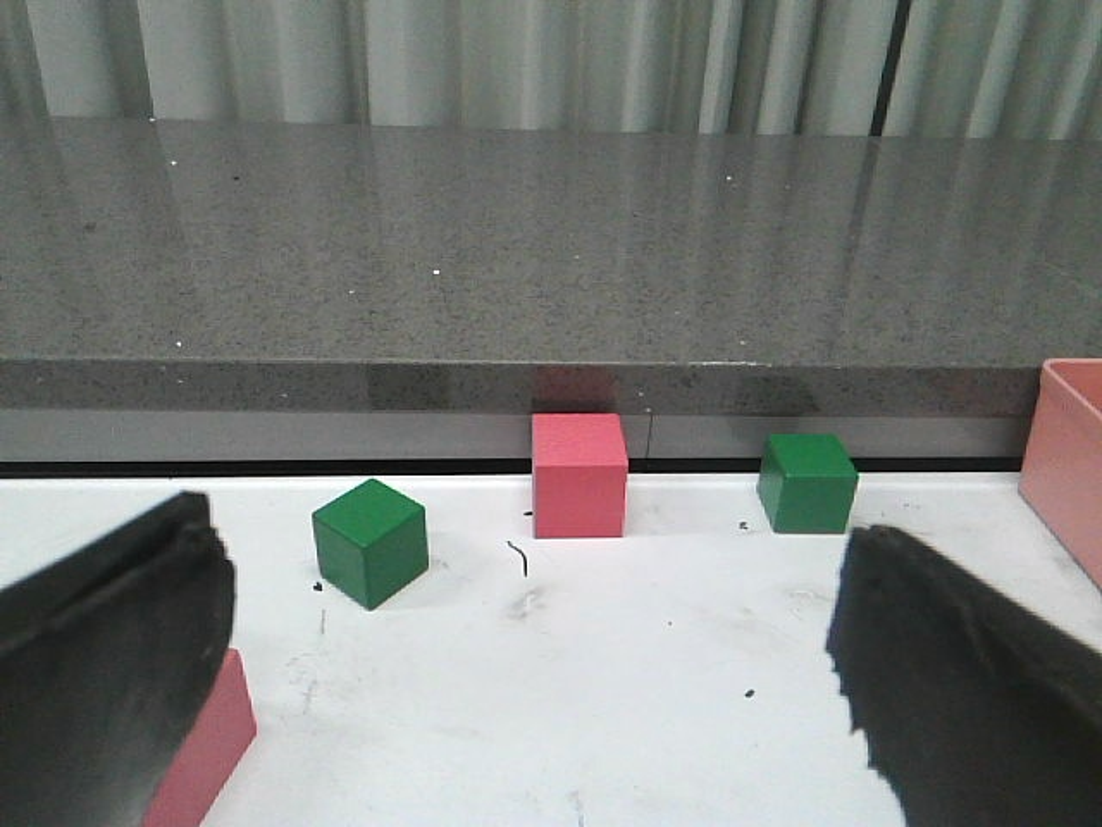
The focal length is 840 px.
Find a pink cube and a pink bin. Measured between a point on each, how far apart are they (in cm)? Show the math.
Pink cube: at (579, 455), depth ~ 53.5 cm
Pink bin: at (1061, 469), depth ~ 55.4 cm
Offset in the image plane ~ 31.4 cm
Depth offset = 55.4 - 53.5 = 1.9 cm
Distance = sqrt(offset in the image plane**2 + depth offset**2) = sqrt(31.4**2 + 1.9**2) = 31.5 cm
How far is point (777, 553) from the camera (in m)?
0.549
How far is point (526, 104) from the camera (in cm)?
109.4
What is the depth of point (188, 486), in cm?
59.5
